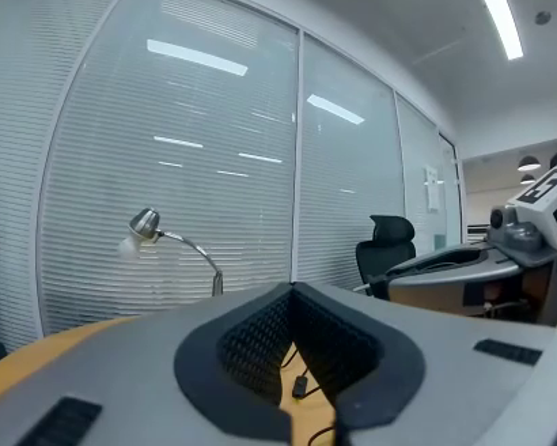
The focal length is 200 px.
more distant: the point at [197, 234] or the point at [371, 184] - the point at [371, 184]
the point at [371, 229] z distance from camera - 1.3 meters
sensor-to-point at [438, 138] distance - 2.0 meters
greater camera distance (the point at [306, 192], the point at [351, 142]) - the point at [351, 142]
